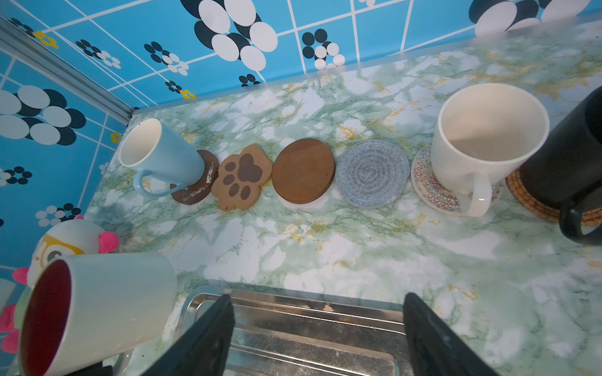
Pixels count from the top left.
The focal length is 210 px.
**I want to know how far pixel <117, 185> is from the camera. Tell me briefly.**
Relative to the camera, pixel <117, 185> sits at a depth of 54.9 cm.

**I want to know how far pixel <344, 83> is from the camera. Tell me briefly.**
Relative to the camera, pixel <344, 83> sits at a depth of 40.9 cm.

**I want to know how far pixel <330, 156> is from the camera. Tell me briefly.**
Relative to the camera, pixel <330, 156> sits at a depth of 34.5 cm.

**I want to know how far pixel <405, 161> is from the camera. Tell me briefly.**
Relative to the camera, pixel <405, 161> sits at a depth of 30.3 cm.

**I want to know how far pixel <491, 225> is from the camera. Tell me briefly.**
Relative to the camera, pixel <491, 225> sits at a depth of 24.5 cm.

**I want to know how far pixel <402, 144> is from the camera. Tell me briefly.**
Relative to the camera, pixel <402, 144> sits at a depth of 32.1 cm.

